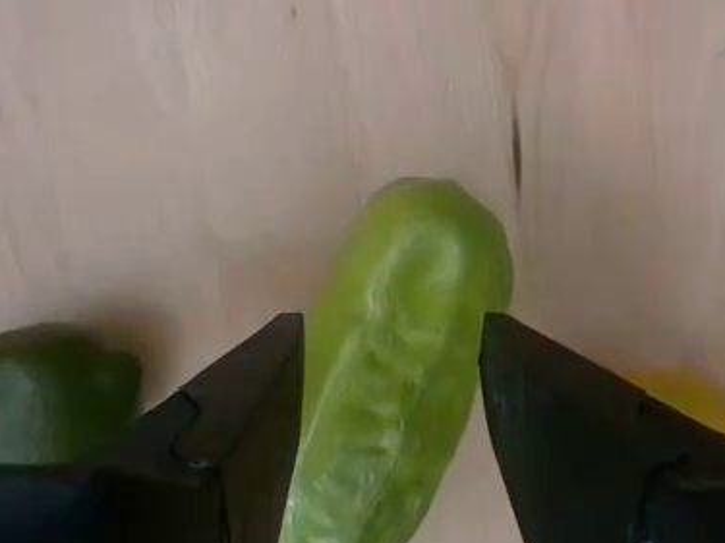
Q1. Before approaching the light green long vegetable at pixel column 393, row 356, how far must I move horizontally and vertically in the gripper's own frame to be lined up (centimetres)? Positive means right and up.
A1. 0.2, -2.3

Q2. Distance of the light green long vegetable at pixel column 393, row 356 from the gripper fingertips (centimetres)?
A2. 3.9

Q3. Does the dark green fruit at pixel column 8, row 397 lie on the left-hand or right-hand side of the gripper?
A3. left

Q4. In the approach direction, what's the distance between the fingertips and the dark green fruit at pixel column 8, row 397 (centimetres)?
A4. 3.3

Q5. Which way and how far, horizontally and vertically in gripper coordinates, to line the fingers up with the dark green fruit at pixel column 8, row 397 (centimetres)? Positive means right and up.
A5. -9.2, -3.6

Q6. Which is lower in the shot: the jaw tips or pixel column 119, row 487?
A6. pixel column 119, row 487

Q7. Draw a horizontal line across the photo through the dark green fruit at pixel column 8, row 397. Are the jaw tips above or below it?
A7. above

